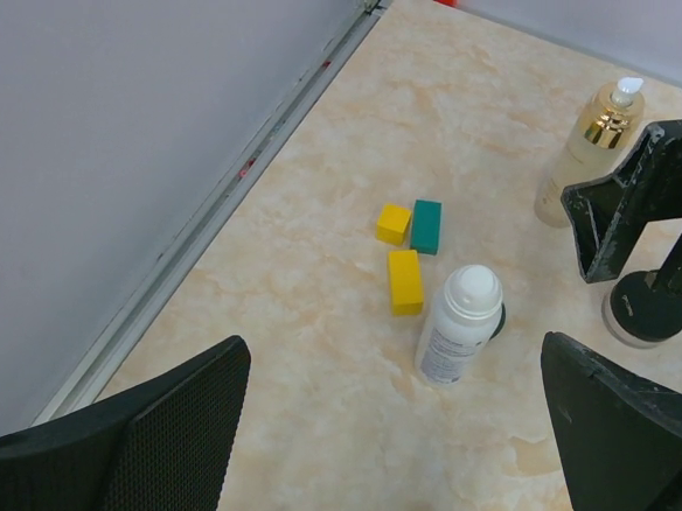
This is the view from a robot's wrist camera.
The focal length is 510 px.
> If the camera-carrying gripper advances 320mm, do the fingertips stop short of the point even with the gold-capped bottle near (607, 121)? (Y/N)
N
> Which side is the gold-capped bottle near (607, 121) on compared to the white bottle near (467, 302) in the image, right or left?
right
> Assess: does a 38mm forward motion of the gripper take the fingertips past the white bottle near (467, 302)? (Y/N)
N
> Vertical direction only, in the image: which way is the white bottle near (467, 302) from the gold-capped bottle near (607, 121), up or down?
down
